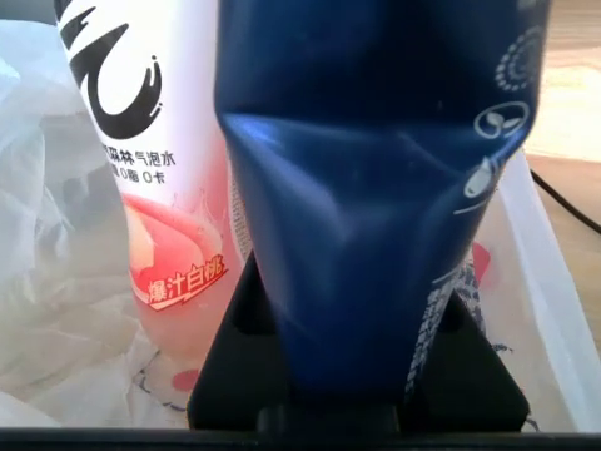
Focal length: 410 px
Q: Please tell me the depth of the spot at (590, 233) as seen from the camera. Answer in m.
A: 0.292
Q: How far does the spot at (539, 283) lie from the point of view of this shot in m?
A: 0.142
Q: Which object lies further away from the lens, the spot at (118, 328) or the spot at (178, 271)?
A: spot at (118, 328)
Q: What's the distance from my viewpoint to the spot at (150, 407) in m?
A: 0.176
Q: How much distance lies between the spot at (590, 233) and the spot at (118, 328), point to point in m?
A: 0.315
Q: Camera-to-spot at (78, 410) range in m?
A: 0.173
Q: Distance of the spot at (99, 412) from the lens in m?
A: 0.173
